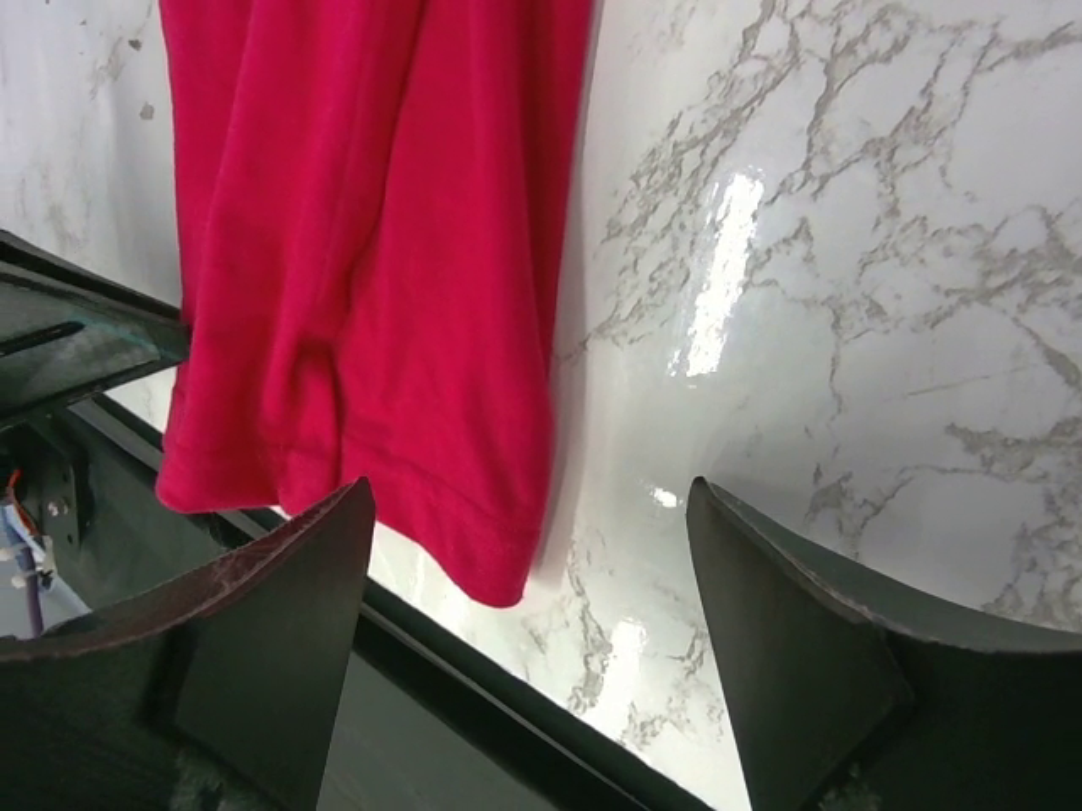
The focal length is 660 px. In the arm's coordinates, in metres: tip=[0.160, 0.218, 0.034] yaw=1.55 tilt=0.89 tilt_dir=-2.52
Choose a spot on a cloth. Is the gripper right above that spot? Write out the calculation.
Cloth: pixel (374, 147)
Spot straight below the gripper: (590, 471)
Error right in the image ≈ -0.061 m
Error up in the image ≈ 0.083 m
Image right, in the arm's axes = (cos(yaw), sin(yaw)) = (cos(1.55), sin(1.55)) = (0.021, 1.000)
Image up, in the arm's axes = (-sin(yaw), cos(yaw)) = (-1.000, 0.021)
Move = error right × image right + error up × image up = -0.061 × (0.021, 1.000) + 0.083 × (-1.000, 0.021) = (-0.084, -0.059) m
New position = tip + move = (0.160, 0.218) + (-0.084, -0.059) = (0.076, 0.159) m
Distance to move = √((-0.084)² + (-0.059)²) = 0.103 m
Lined up (within 0.02 m)? 0.103 ≥ 0.02, so no
